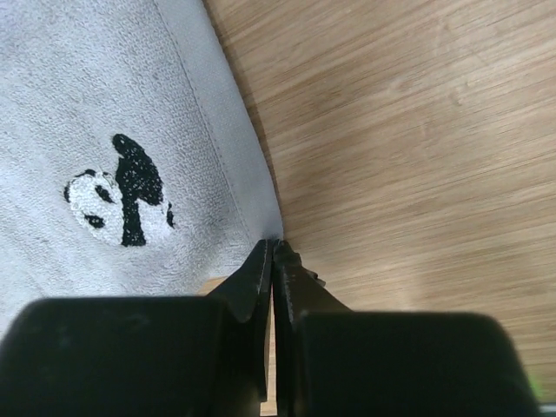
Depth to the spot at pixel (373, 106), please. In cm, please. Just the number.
11.2
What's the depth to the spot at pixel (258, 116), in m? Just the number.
0.122
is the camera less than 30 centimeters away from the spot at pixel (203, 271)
yes
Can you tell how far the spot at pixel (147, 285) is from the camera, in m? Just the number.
0.175
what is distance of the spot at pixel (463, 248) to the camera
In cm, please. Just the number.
13.1
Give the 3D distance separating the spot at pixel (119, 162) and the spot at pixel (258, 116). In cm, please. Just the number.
6.4
